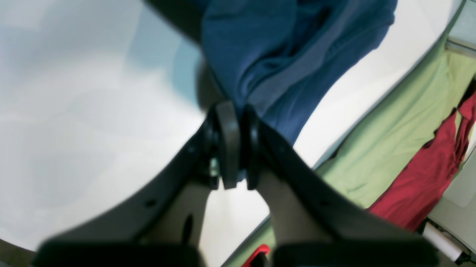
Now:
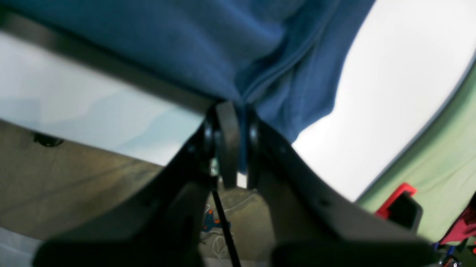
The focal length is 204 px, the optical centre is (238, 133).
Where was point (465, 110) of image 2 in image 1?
hidden
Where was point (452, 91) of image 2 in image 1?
hidden
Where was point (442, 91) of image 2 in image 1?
hidden
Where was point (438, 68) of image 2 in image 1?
hidden
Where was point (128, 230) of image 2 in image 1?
on the gripper
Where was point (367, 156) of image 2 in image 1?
[231, 234]
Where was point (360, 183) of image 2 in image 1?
[228, 250]
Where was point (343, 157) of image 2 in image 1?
[212, 236]
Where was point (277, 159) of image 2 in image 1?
on the gripper
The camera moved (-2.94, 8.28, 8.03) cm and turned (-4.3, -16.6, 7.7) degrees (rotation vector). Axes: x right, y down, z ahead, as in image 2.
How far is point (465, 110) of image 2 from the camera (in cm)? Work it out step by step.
Match in image 1: hidden, so can't triangulate
Depth ≈ 17.1 cm
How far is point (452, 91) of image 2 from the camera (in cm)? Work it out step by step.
Match in image 1: hidden, so can't triangulate
Depth ≈ 16.6 cm
